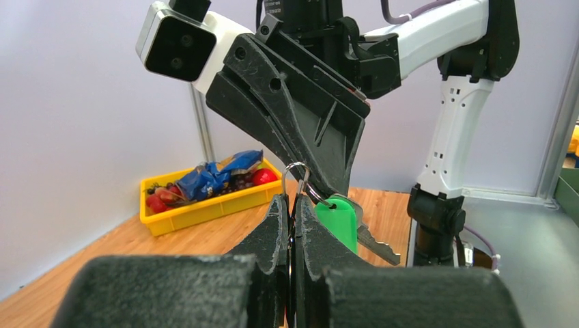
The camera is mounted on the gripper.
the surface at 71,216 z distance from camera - 0.693 m.
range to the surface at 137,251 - 0.667 m.
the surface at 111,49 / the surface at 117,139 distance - 0.229 m.
